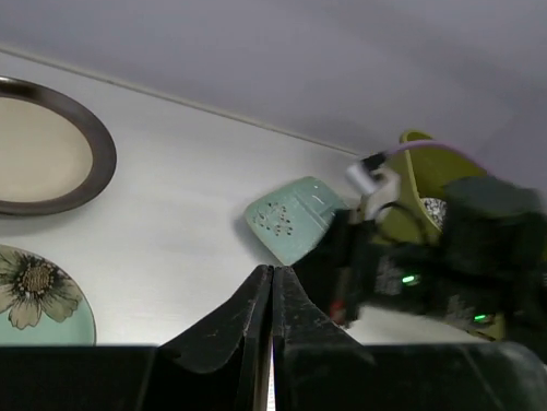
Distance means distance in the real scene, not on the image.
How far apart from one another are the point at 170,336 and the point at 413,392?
18.26 inches

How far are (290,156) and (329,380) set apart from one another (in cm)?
77.6

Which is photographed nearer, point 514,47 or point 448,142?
point 514,47

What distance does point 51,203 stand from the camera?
1.565 ft

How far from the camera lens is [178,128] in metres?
0.70

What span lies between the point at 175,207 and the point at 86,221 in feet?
0.39

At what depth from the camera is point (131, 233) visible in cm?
52.4

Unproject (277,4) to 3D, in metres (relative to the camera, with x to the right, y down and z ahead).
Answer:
(0.007, -0.312, 0.680)

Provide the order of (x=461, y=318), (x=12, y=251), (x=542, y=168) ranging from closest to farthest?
(x=461, y=318), (x=12, y=251), (x=542, y=168)

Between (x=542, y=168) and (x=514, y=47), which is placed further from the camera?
(x=542, y=168)

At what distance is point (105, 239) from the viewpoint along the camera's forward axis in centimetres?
50.1

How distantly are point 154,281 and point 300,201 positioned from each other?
0.29 m

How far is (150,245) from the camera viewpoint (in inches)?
20.65

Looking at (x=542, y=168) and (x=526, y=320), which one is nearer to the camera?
(x=526, y=320)

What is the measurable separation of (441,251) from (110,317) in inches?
13.07

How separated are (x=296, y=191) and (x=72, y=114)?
1.128ft

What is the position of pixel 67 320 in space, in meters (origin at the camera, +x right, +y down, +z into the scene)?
(-0.200, 0.112, 0.414)

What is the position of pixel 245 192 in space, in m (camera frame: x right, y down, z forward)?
(-0.044, -0.019, 0.671)

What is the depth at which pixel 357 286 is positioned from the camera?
0.33 meters

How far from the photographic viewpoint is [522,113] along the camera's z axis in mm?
948

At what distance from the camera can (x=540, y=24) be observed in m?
0.79

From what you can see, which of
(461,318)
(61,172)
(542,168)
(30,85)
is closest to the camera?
(461,318)

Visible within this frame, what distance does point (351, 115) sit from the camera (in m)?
0.88
